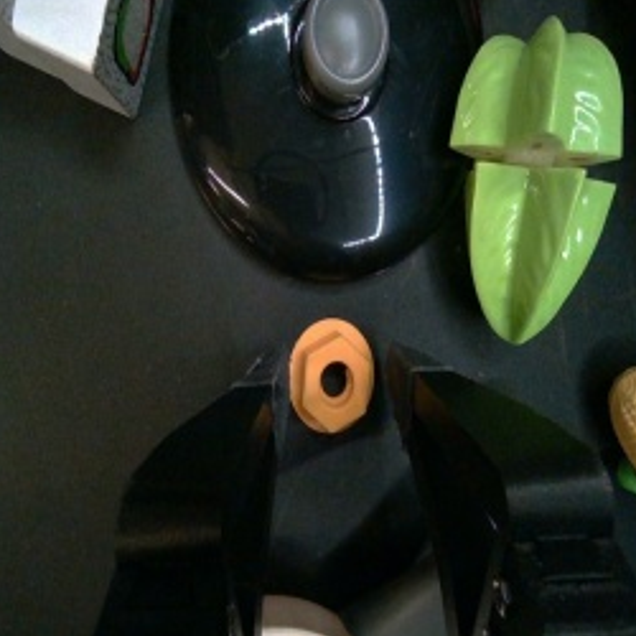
camera-to-point (296,311) distance: 0.156 m
depth reading for point (146,250): 0.148 m
measured depth of the split green vegetable seen at (530,174): 0.127 m
range offset point (357,471) behind the black pot lid seen at (324,123): 0.023 m
yellow nut position in the image: (331,377)
